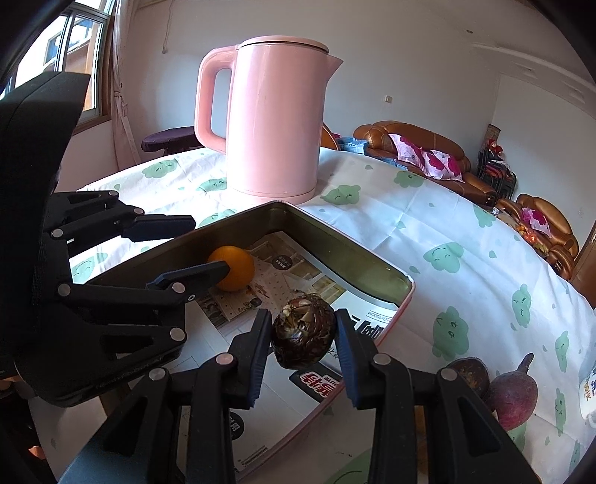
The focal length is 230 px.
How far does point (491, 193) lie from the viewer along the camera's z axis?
2.28 meters

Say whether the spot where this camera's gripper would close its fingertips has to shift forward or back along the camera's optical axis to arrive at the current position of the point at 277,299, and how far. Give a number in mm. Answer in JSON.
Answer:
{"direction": "forward", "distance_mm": 52}

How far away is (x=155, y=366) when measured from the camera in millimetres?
75

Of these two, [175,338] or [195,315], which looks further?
[195,315]

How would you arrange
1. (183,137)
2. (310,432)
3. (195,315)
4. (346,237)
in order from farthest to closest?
(183,137) > (346,237) > (195,315) > (310,432)

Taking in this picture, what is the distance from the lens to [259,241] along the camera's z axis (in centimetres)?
22.9

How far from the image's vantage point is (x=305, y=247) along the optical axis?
0.23 meters

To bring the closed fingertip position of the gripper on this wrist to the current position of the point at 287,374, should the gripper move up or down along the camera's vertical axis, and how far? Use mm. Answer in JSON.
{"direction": "down", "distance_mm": 39}

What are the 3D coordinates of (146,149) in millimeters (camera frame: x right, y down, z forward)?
(-1234, -854, 1369)

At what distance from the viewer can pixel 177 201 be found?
0.925ft

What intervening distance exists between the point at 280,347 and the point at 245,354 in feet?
0.09

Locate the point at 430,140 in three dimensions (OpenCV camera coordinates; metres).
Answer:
(1.663, -1.484, 2.319)

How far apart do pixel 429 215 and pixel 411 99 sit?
2.99 meters

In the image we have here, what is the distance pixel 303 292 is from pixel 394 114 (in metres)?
3.00

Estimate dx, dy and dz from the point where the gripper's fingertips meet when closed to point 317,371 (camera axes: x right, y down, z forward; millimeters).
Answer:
(9, 38, 6)

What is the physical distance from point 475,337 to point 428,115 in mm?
3373

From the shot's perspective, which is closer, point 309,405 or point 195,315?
point 309,405

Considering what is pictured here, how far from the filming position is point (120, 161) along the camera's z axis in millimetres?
1478

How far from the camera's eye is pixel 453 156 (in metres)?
2.46

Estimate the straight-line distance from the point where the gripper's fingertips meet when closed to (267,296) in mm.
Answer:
60

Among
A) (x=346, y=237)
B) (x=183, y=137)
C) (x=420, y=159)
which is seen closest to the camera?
(x=346, y=237)

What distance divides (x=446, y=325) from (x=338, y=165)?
298 mm

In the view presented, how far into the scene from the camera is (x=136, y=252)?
198 millimetres

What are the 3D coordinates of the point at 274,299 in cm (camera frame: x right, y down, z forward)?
(-2.1, 3.5, 18.0)

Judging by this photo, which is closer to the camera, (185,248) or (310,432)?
(310,432)

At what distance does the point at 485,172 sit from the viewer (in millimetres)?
2627

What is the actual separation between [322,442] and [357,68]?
2858 mm
